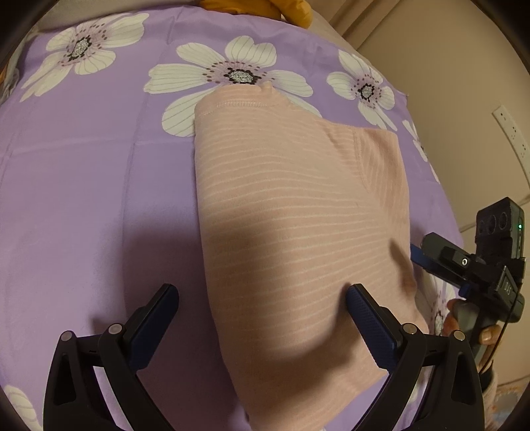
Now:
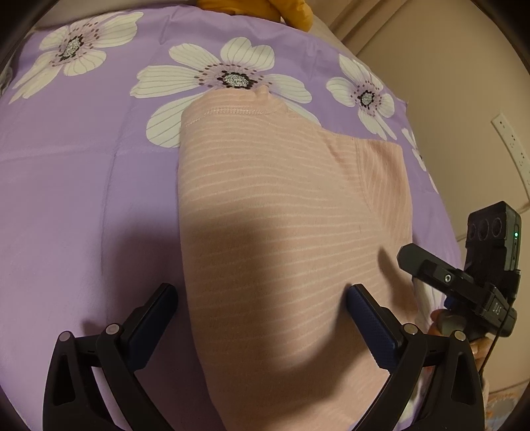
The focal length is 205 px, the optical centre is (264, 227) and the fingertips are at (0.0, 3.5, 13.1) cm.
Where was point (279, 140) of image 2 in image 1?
[283, 128]
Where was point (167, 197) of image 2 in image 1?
[185, 181]
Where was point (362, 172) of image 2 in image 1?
[360, 158]
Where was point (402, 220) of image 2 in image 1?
[399, 201]
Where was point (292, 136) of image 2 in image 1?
[294, 124]
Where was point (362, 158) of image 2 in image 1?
[359, 145]
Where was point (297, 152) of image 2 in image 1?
[298, 138]
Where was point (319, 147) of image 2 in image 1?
[318, 134]
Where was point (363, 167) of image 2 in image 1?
[360, 153]
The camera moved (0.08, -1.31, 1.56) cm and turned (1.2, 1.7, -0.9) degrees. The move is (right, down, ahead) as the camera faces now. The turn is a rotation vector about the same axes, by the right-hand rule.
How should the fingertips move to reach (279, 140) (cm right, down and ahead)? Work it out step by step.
Same point in image 1: (283, 128)
Lens distortion: small
Corrected for the turn = (283, 128) rotated by (-1.2, -1.7, 0.9) degrees = (278, 134)
Shift in y = 134 - 140 = -6 px, too small to triangulate
Estimated depth ~ 12.0 cm
Right of the camera ~ 1.0 cm
Down from the camera ~ -5.5 cm
From the fingertips = (right, down, depth) - fingertips = (1.0, -5.5, 12.0) - (0.0, 3.5, 13.1) = (1.0, -9.0, -1.1) cm
Would closing now pinch that exact spot? no
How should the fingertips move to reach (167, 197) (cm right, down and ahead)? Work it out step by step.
Same point in image 1: (185, 181)
Lens distortion: too large to triangulate
Estimated depth ~ 11.7 cm
Right of the camera ~ -6.1 cm
Down from the camera ~ -1.9 cm
From the fingertips = (right, down, depth) - fingertips = (-6.1, -1.9, 11.7) - (0.0, 3.5, 13.1) = (-6.1, -5.4, -1.4) cm
Would closing now pinch that exact spot? no
